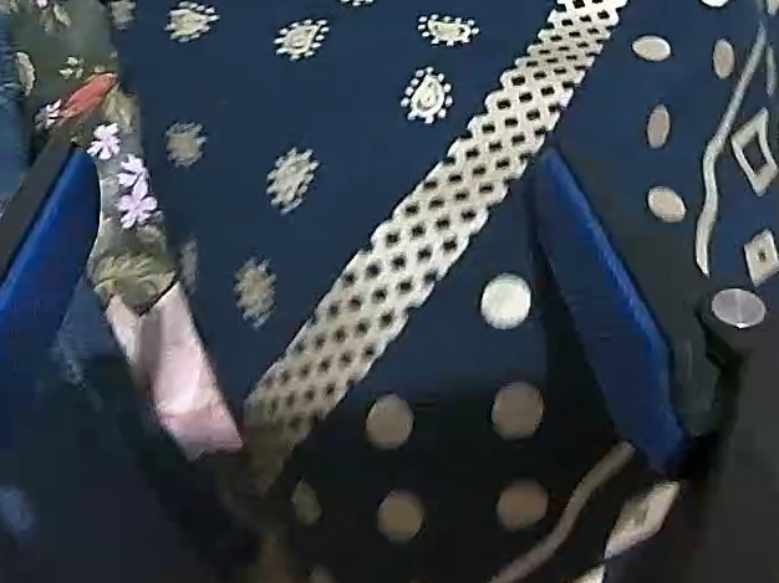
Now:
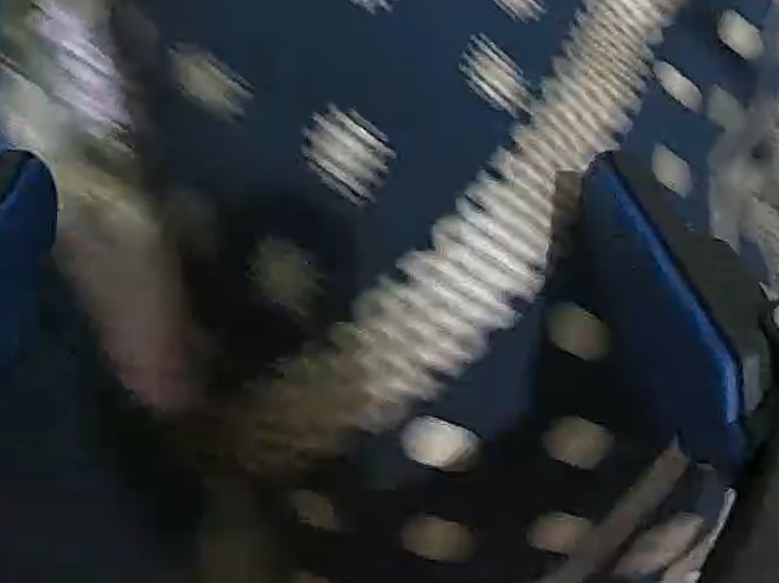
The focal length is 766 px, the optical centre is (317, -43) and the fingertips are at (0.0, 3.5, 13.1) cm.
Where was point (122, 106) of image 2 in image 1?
[148, 195]
